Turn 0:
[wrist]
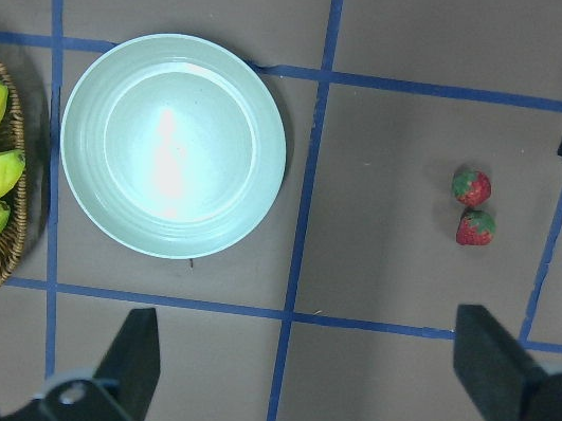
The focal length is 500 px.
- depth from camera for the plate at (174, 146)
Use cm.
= 44.4
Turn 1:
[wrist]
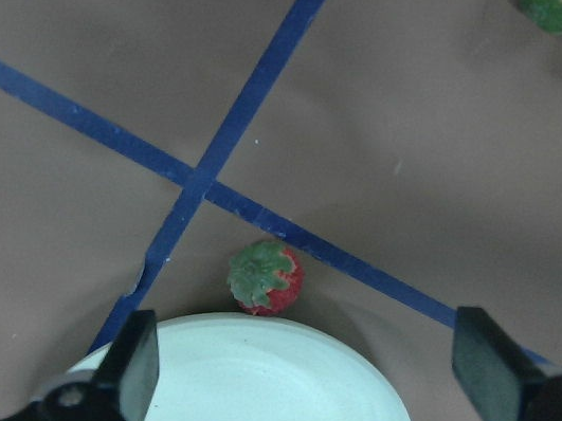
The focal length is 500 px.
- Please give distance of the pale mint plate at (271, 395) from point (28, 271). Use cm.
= 12.9
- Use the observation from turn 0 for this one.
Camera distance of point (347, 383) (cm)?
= 52.1
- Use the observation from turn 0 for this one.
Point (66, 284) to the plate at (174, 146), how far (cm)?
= 18.1
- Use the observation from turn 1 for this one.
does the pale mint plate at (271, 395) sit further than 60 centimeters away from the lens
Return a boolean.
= False
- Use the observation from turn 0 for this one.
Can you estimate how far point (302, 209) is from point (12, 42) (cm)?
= 29.8
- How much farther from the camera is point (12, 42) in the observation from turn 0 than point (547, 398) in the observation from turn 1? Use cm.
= 32.6
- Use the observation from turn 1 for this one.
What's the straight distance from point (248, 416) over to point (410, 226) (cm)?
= 12.5
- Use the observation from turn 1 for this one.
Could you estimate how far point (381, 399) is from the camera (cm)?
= 24.3
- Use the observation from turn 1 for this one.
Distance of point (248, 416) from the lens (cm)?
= 25.4
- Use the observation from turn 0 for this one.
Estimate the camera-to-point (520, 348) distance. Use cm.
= 12.1
